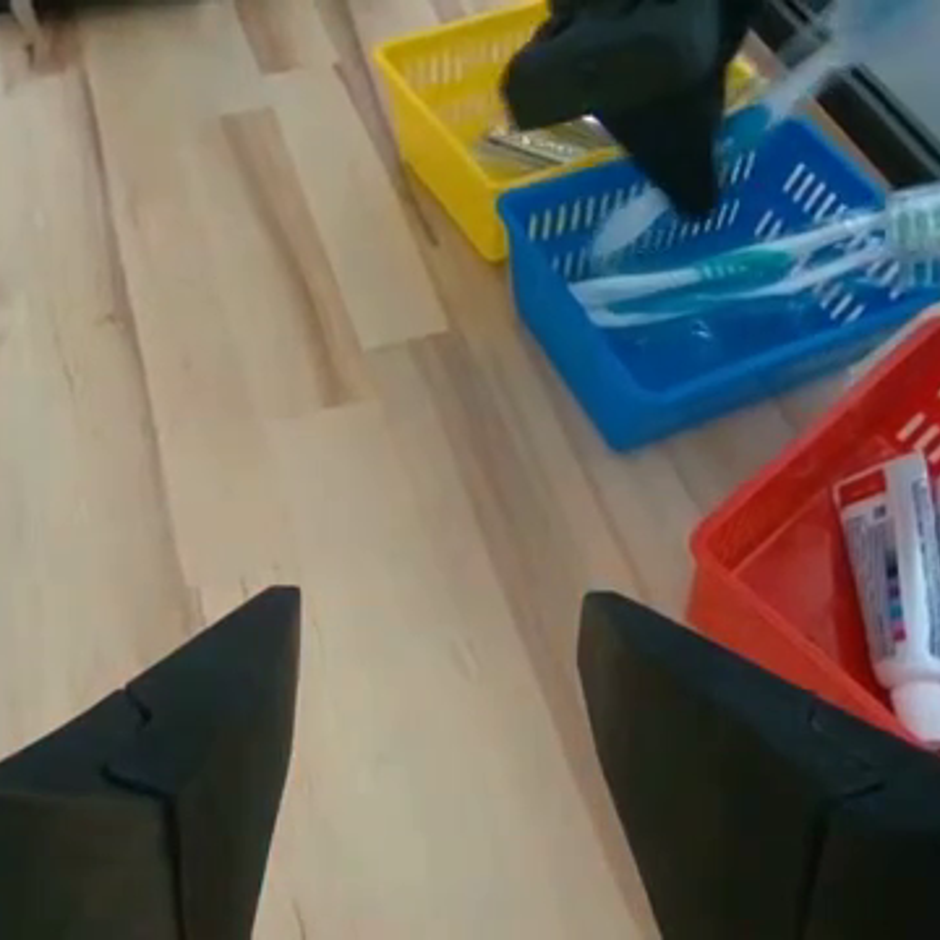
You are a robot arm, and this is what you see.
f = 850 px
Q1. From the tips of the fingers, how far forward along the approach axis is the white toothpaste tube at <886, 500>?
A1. 19.3 cm.

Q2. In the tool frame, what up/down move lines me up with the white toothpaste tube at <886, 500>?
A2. 6.2 cm down.

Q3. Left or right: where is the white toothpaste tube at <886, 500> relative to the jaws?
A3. Right.

